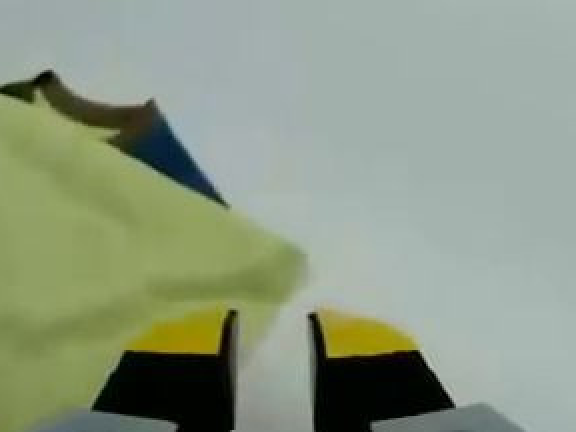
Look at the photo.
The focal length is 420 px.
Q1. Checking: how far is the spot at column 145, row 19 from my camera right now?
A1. 306 millimetres.

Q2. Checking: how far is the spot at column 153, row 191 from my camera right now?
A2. 204 millimetres.

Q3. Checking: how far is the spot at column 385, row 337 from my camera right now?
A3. 99 millimetres.

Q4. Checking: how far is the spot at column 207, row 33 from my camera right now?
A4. 279 millimetres.

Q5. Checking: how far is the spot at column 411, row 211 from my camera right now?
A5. 182 millimetres.

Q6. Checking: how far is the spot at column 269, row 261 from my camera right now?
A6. 177 millimetres.

